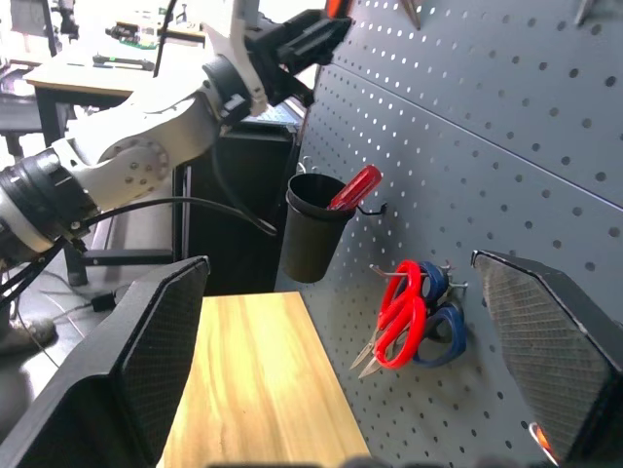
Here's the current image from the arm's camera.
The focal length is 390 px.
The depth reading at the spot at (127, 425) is 2.5 inches.
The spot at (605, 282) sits 8.3 inches from the camera.
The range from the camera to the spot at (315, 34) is 12.1 inches.
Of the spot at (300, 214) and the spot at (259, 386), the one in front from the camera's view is the spot at (300, 214).
